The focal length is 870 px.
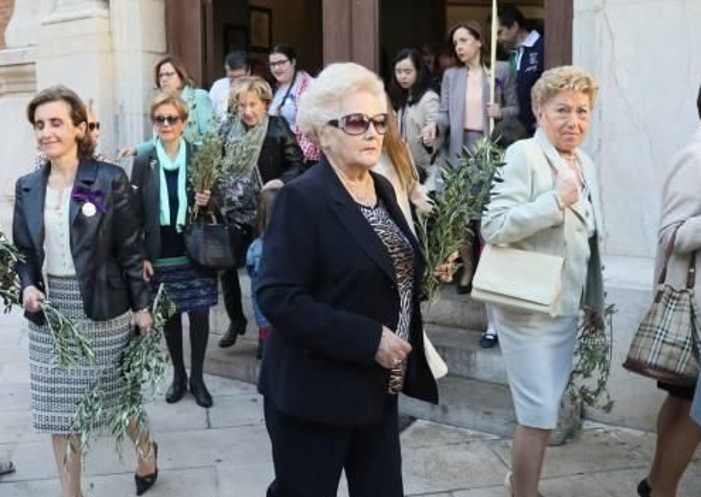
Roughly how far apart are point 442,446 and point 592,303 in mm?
1507

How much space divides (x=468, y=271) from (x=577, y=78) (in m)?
2.88

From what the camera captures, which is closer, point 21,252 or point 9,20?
point 21,252

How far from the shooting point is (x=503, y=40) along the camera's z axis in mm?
7057

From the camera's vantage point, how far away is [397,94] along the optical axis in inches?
308

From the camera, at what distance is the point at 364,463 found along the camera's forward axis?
2.95 meters

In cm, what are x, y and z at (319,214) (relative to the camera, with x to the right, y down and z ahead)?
(-10, -11, 274)

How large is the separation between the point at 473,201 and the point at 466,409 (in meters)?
2.17

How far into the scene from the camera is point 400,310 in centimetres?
289

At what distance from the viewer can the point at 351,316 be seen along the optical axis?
2699mm

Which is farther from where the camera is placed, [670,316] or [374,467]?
[670,316]

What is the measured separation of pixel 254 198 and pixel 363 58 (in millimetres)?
2194

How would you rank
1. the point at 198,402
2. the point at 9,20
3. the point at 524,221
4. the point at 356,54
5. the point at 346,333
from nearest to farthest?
the point at 346,333 → the point at 524,221 → the point at 198,402 → the point at 356,54 → the point at 9,20

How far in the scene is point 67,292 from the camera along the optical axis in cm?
394

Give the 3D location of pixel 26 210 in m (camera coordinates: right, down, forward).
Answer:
(-1.50, -0.18, 3.90)

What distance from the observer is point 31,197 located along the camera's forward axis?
3.90 metres

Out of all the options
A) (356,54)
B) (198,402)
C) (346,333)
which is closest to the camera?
(346,333)

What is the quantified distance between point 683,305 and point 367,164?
1624 mm

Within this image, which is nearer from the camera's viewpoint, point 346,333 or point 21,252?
point 346,333

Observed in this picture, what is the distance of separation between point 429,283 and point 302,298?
2.22ft

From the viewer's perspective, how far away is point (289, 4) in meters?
14.3

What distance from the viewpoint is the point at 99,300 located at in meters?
3.91

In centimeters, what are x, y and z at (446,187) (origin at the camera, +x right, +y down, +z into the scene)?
(38, -24, 350)
